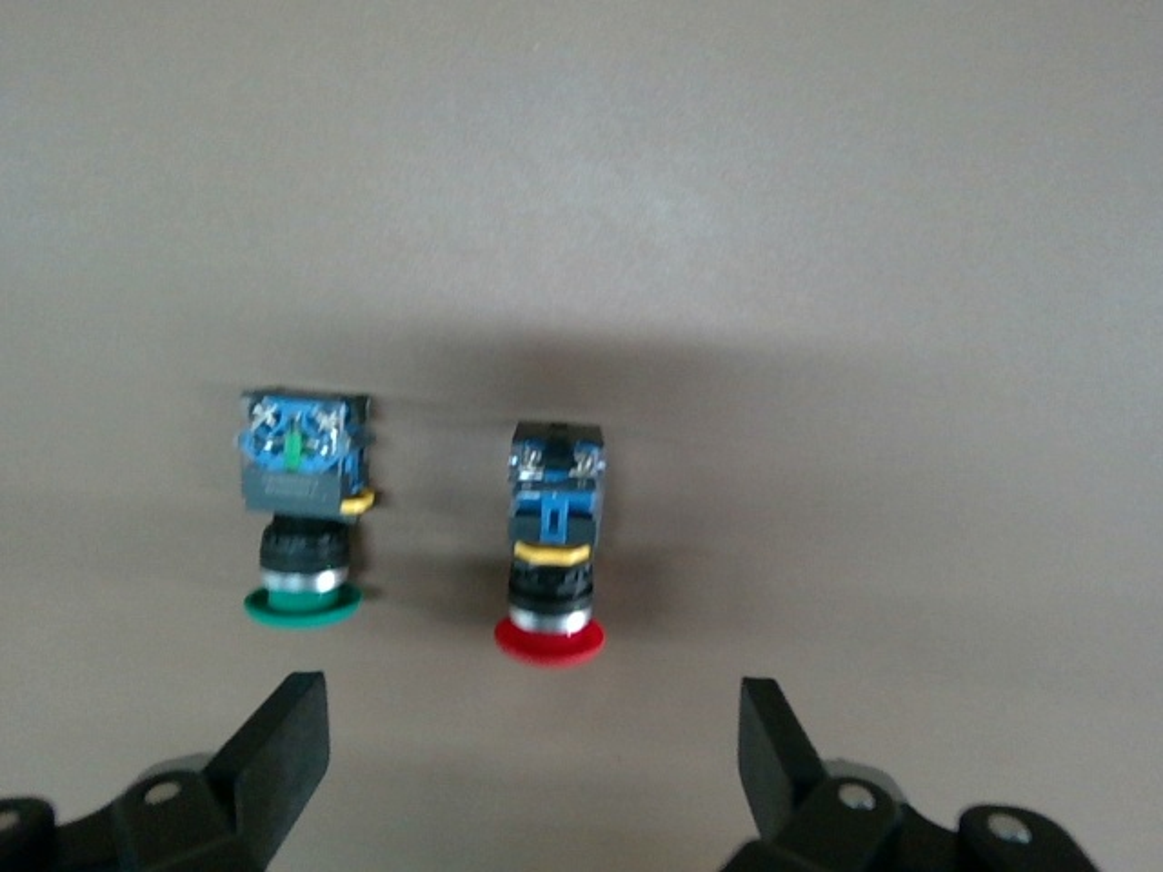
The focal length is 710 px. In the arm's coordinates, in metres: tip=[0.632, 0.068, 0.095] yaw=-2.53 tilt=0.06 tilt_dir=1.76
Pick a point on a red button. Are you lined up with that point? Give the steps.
Red button: at (551, 536)
Where the gripper would land: (555, 587)
Error right in the picture: about -0.001 m
Error up in the picture: about 0.019 m
Picture right, in the arm's axes = (cos(yaw), sin(yaw)) = (cos(-2.53), sin(-2.53)) = (-0.819, -0.574)
Picture up, in the arm's axes = (-sin(yaw), cos(yaw)) = (0.574, -0.819)
Move = error right * picture right + error up * picture up = -0.001 * (-0.819, -0.574) + 0.019 * (0.574, -0.819) = (0.012, -0.015) m
Goal = tip + move = (0.632, 0.068) + (0.012, -0.015) = (0.644, 0.053) m
Distance to move = sqrt(0.012^2 + (-0.015)^2) = 0.019 m
Lined up (within 0.02 m)? 0.019 < 0.02, so yes
